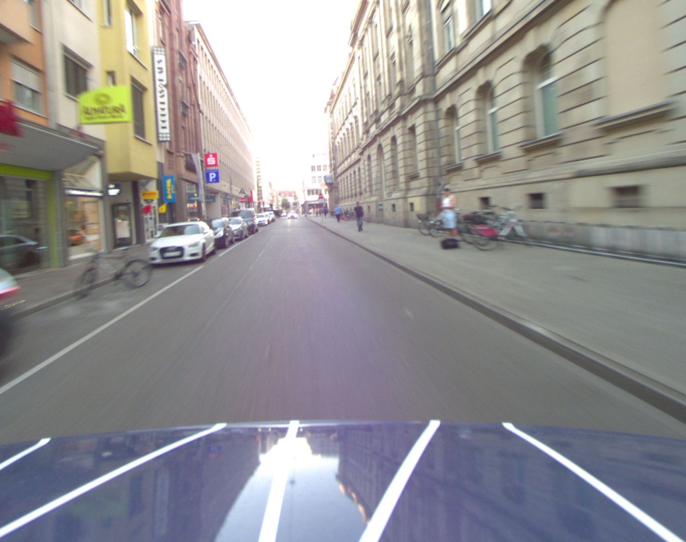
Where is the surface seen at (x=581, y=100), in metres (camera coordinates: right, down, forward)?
(5.98, -4.40, 10.85)

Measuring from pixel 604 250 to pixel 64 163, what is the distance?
14876 millimetres

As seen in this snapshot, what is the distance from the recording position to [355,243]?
18.2 m

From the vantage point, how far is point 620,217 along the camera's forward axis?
995cm

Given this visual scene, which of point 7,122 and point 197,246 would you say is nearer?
point 7,122

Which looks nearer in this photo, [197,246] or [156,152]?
[197,246]

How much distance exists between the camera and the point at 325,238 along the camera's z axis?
23.7 meters

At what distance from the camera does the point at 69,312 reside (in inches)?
307

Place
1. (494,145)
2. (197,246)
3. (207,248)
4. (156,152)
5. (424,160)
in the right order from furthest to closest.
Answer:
1. (424,160)
2. (156,152)
3. (494,145)
4. (207,248)
5. (197,246)

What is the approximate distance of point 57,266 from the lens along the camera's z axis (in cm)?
1247

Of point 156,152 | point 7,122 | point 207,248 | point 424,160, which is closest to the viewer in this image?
point 7,122

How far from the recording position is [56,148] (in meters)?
10.4

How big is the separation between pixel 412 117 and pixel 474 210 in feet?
26.5

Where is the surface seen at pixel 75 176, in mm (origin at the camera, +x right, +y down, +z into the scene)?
(-10689, -3749, 15059)

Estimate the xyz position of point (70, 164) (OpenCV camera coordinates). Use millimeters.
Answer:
(-8640, -3338, 11855)

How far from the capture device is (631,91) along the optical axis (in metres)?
9.47

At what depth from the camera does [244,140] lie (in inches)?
2717

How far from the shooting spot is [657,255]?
9.16m

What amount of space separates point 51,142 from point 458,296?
10772 millimetres

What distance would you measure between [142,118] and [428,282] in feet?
54.9

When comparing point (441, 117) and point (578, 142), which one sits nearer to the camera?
point (578, 142)

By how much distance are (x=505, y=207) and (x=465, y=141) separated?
4.46 m

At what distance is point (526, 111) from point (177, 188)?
853 inches
